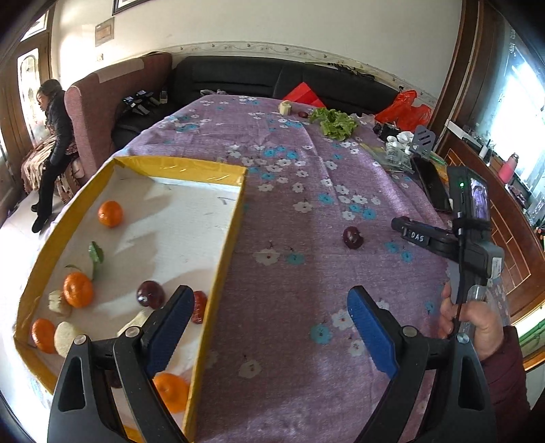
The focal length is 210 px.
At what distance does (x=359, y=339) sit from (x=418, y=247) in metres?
0.186

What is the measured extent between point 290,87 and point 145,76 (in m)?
1.047

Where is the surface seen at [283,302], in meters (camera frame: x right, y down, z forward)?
(0.012, 0.071, 0.196)

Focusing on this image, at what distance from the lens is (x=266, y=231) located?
0.822 ft

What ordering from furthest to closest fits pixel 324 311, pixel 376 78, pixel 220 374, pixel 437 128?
1. pixel 376 78
2. pixel 437 128
3. pixel 324 311
4. pixel 220 374

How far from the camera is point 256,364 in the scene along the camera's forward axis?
0.154m

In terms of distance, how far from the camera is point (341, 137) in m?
0.446

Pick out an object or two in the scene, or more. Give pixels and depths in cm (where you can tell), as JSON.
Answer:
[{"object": "person", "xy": [54, 136]}, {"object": "yellow-rimmed box", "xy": [193, 238], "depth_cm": 22.7}, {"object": "dark red fruit", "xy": [150, 294], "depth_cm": 15.8}]

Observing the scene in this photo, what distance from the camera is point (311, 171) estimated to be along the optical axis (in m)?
0.343

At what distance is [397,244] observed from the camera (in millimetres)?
266

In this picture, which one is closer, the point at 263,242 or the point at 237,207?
the point at 237,207

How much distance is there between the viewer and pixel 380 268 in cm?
23.7

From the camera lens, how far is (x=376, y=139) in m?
0.512

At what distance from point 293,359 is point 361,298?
0.355 ft

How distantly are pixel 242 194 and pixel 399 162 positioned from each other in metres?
0.368

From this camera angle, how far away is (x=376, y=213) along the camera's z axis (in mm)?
303

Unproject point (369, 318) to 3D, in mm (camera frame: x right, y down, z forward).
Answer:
(44, 40, 81)

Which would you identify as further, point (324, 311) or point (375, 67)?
point (375, 67)
